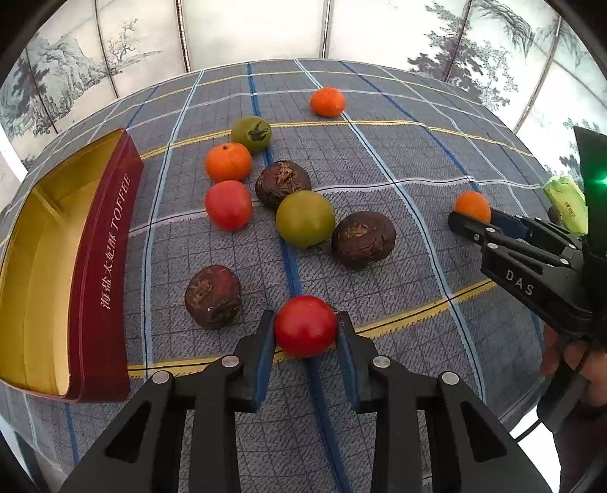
the red tomato at 305,326 observed depth ... 0.103m
camera-to-pixel 406,185 distance ... 0.187m
farther item, pixel 127,172 vs pixel 189,88 ... Pixel 189,88
pixel 214,288 camera depth ... 0.110m
pixel 176,213 depth from viewpoint ... 0.161m
Distance (pixel 406,185, pixel 127,172) ... 0.251m
